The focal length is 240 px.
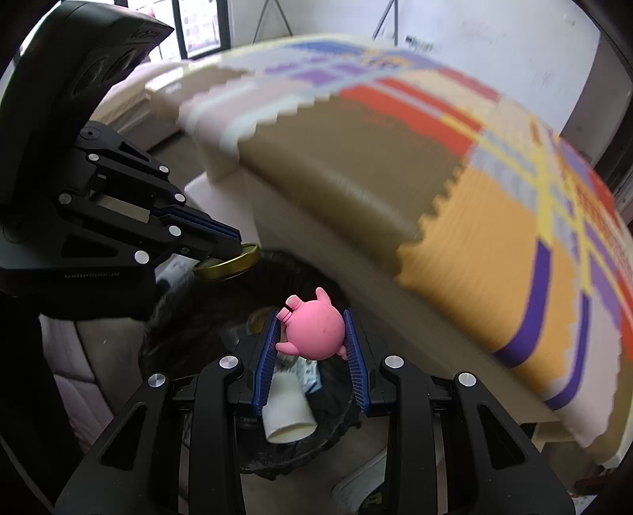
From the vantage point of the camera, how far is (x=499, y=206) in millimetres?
170

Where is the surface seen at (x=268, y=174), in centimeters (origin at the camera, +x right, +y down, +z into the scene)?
(-4.0, -7.1, 19.4)

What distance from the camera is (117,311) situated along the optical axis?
6.7 centimetres

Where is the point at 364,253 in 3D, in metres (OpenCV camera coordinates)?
(0.034, -0.004, 0.169)

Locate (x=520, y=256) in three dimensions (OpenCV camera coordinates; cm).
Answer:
(16.6, -0.2, 14.5)

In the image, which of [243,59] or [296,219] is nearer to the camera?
[296,219]

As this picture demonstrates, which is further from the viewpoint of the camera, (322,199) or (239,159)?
(239,159)

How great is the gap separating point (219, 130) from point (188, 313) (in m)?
0.210

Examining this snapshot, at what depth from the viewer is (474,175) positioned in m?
0.188

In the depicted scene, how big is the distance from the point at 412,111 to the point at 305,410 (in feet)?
1.228

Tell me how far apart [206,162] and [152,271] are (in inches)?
23.51

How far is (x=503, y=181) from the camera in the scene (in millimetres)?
192

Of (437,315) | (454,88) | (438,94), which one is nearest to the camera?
(437,315)

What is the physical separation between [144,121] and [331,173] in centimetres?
102.6

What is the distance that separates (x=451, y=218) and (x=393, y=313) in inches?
5.49

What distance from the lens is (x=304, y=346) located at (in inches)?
4.13

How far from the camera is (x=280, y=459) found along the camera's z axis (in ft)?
0.549

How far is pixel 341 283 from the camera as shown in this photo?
0.301m

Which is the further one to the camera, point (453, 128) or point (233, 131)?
point (453, 128)

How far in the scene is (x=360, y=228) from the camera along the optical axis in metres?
0.164

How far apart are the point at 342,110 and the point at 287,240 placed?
0.184 m

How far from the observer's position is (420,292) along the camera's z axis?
0.152 m

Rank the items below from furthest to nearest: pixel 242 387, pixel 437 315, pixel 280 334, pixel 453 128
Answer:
1. pixel 453 128
2. pixel 437 315
3. pixel 280 334
4. pixel 242 387
